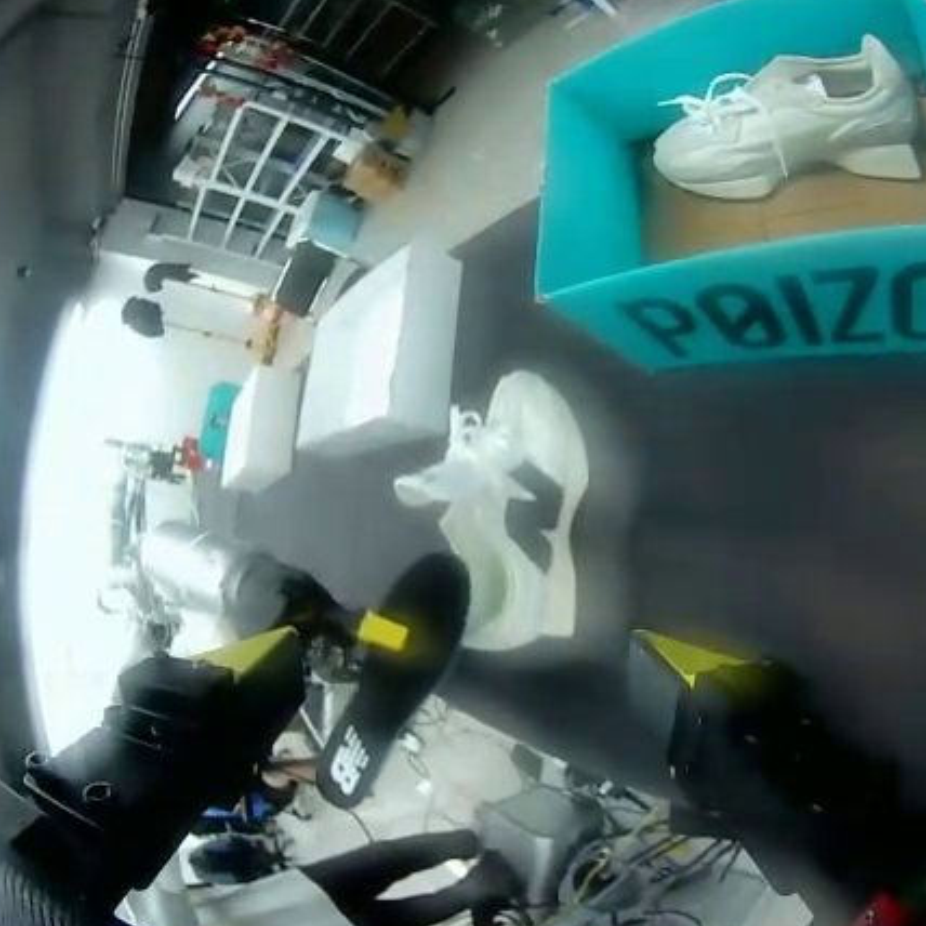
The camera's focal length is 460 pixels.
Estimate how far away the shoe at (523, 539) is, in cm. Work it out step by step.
Physical size ~ 24.8 cm
Endpoints: (466, 413), (566, 634)
Size in the image = sqrt((566 - 466)**2 + (634 - 413)**2) = 243 px
Distance from the camera = focal length * physical size / size in the image = 460 * 24.8 / 243 = 46.9 cm
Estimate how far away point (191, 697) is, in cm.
6.6
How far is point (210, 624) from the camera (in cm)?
44.5
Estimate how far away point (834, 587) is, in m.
0.249
